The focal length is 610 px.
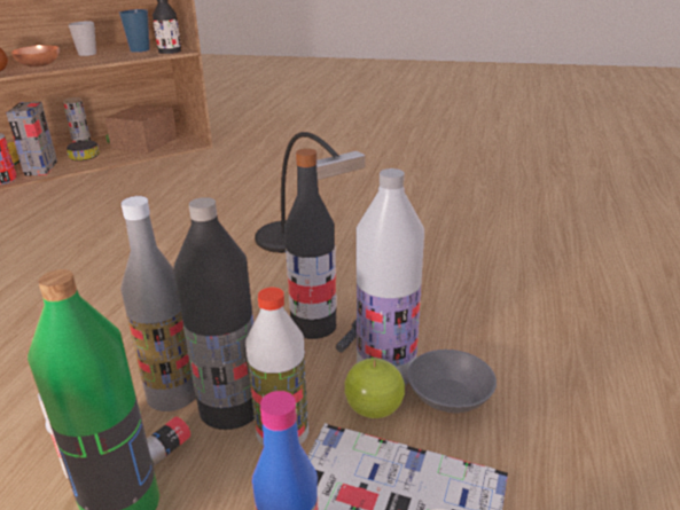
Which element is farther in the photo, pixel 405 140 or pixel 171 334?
pixel 405 140

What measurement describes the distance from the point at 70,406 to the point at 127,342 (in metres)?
0.413

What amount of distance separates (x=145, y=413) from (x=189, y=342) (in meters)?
0.162

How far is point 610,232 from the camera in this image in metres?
1.278

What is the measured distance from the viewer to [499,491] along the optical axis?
2.303ft

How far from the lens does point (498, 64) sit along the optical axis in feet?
8.672

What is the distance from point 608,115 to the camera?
198.0 cm

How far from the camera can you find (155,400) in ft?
2.708

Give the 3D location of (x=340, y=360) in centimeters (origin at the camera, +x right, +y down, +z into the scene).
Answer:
(0.0, 16.1, 92.5)

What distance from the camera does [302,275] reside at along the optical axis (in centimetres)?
91.5

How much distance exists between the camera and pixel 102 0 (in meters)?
1.728

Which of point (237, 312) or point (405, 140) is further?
point (405, 140)

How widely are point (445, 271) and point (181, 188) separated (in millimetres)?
730

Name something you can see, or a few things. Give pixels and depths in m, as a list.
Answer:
- book (399,486): 0.708 m
- bottle (284,473): 0.532 m
- bowl (452,379): 0.878 m

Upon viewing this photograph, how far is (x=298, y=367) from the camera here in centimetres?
72.2

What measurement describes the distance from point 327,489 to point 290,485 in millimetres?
186

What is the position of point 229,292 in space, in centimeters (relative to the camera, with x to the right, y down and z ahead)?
(-12.9, 4.4, 70.6)
